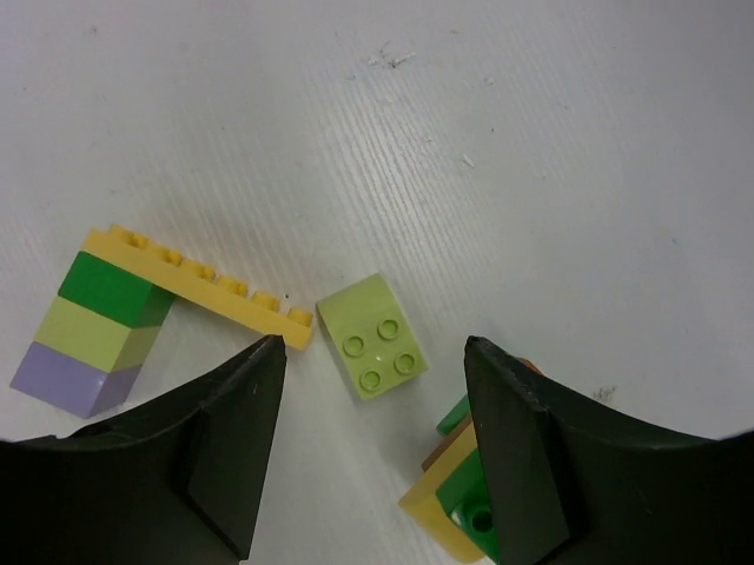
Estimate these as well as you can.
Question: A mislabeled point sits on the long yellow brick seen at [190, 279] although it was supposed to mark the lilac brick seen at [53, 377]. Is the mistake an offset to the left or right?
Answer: right

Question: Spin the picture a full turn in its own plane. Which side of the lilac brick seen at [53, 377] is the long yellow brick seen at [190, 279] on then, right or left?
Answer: right

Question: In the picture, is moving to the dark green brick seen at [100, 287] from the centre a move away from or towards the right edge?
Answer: away from

